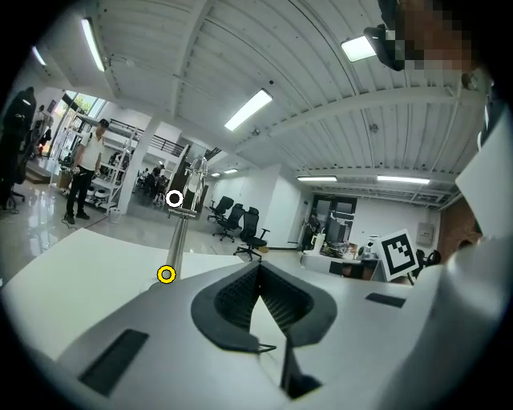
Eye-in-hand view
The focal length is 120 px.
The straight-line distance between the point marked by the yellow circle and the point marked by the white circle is 5.54 m.
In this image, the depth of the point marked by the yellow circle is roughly 0.21 m.
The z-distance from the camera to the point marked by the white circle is 4.61 m.
